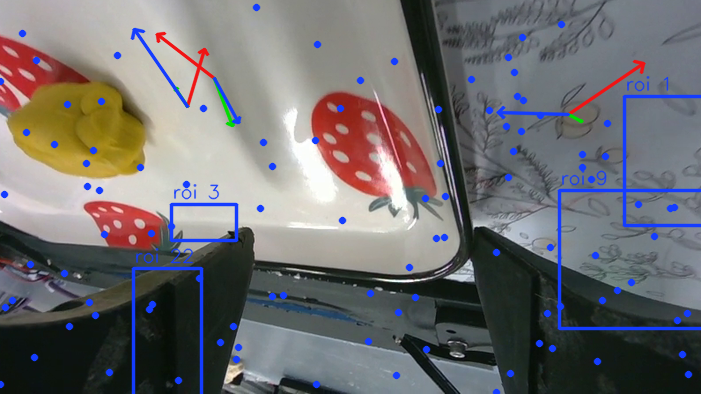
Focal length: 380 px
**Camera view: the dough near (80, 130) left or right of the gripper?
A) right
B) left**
B

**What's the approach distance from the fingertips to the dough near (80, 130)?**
0.017 m.

